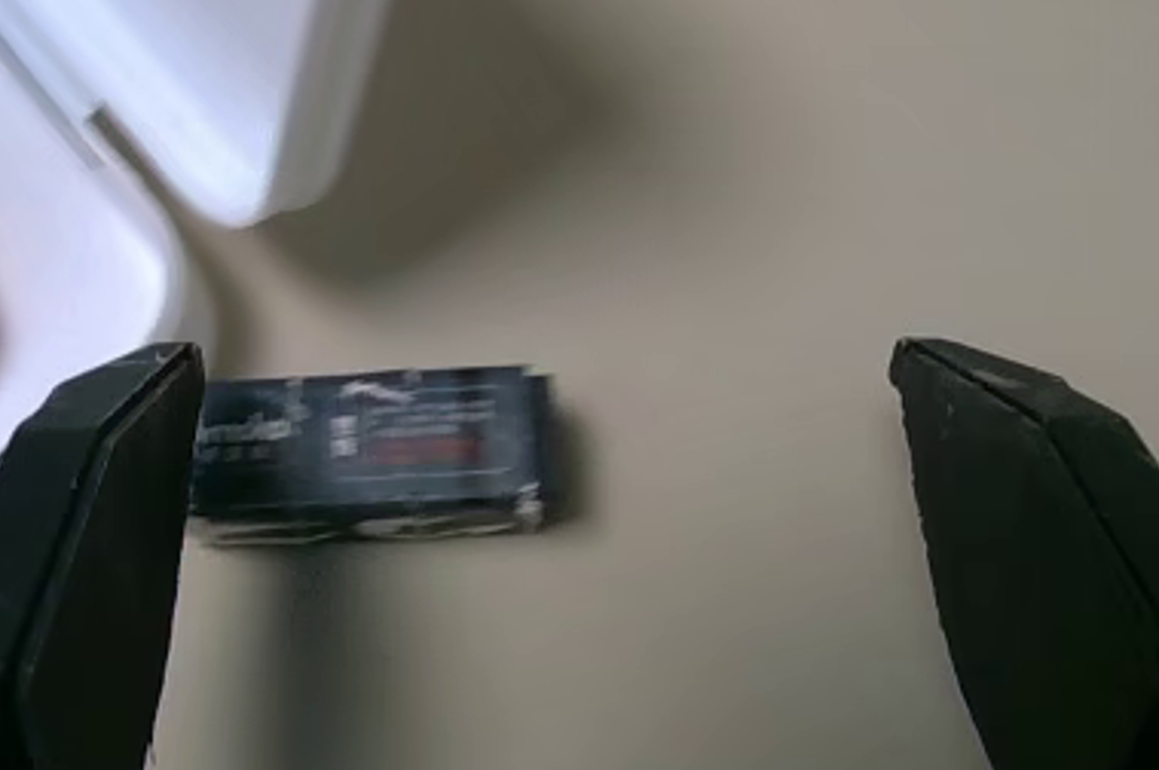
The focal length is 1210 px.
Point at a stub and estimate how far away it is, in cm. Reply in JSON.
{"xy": [374, 450], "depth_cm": 12.8}
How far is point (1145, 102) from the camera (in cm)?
15.7
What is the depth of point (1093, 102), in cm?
15.8
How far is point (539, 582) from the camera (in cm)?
13.6
